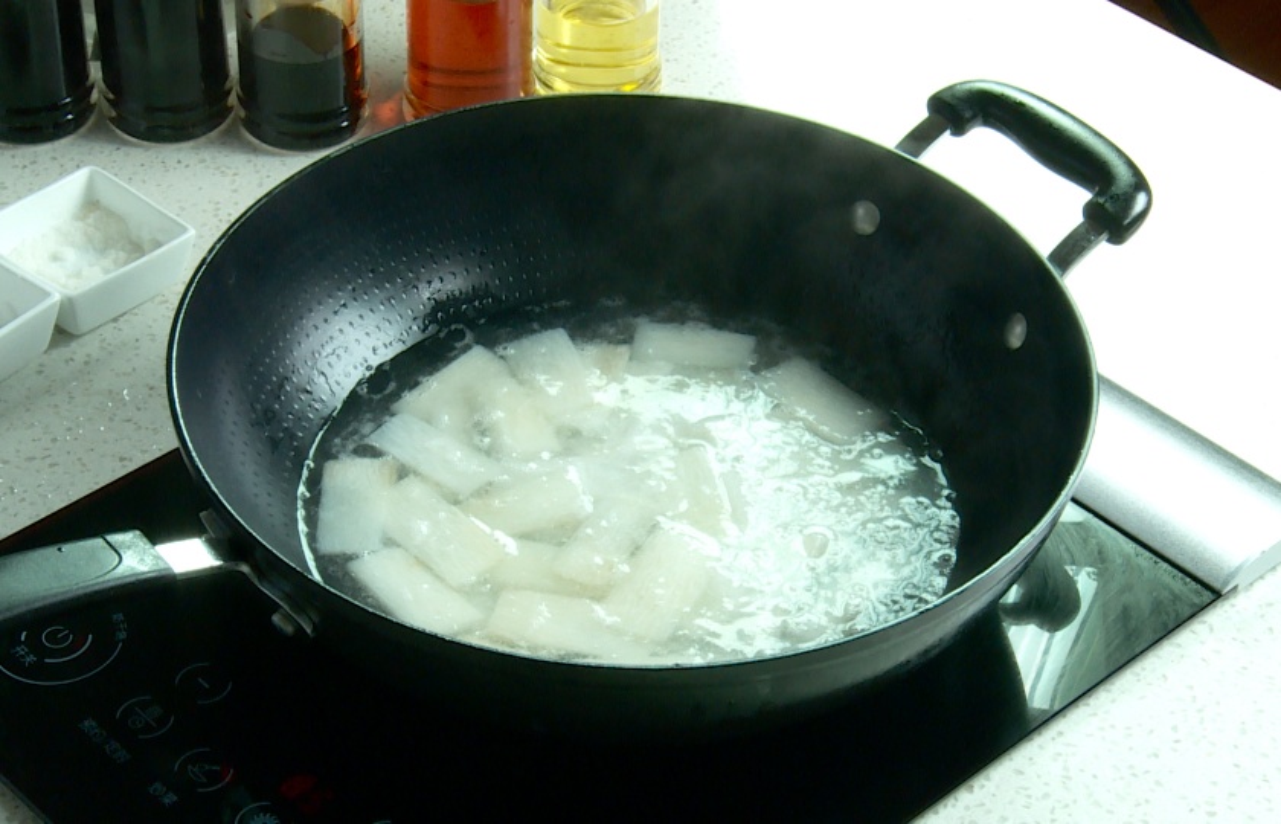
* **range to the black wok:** 0.847 m
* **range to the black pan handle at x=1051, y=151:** 0.772 m
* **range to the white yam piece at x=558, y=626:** 0.691 m
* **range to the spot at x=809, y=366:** 0.823 m
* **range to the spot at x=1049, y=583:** 0.726 m
